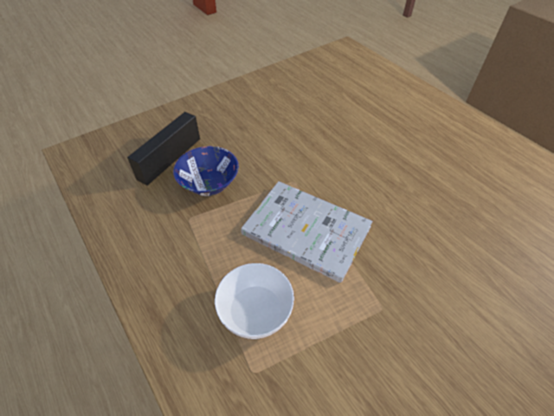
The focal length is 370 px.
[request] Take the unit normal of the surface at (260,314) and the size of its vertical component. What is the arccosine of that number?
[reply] 0°
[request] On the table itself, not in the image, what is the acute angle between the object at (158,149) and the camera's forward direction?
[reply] 31°
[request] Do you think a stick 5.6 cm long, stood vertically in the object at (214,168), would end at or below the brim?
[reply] no
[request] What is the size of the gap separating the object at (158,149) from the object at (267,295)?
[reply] 28.5 cm
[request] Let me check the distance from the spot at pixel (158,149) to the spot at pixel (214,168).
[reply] 11.3 cm
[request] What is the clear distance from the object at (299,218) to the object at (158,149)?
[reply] 22.2 cm
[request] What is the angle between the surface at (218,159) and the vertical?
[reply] 33°
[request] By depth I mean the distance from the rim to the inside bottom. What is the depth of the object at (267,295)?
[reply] 3.9 cm
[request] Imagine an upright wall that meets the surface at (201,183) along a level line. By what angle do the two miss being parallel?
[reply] 90°
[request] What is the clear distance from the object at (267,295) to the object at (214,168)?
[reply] 17.0 cm
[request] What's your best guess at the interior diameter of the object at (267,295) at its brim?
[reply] 11.2 cm
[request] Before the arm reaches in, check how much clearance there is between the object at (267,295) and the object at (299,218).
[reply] 5.5 cm
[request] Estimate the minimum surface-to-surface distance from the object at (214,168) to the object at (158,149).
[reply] 3.6 cm
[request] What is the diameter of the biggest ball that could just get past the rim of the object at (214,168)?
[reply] 11.7 cm
